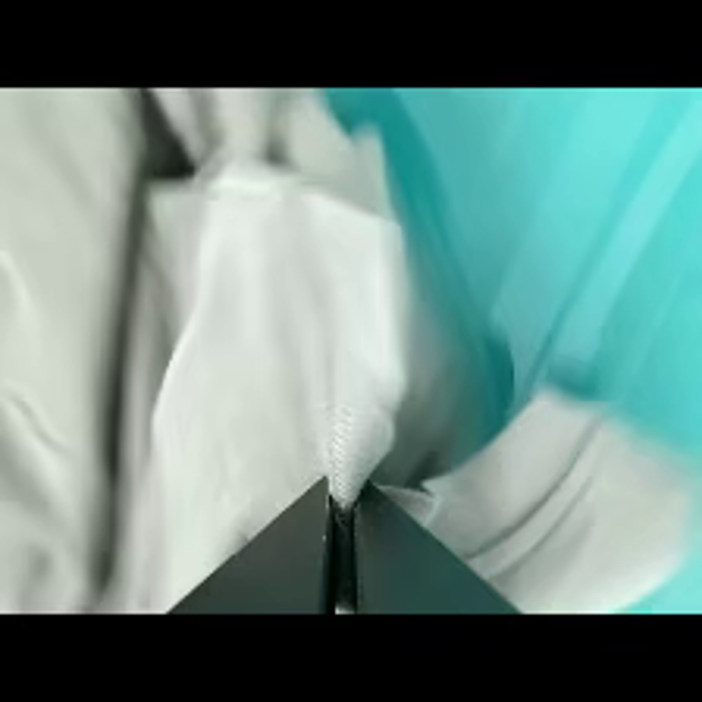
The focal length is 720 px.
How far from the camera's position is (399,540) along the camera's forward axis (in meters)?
0.131

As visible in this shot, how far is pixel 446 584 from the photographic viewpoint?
4.49 inches

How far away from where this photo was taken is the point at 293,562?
0.120 metres

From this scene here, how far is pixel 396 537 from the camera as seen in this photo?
13.2 centimetres

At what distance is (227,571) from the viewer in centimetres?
11.7

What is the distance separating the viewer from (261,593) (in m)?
0.108
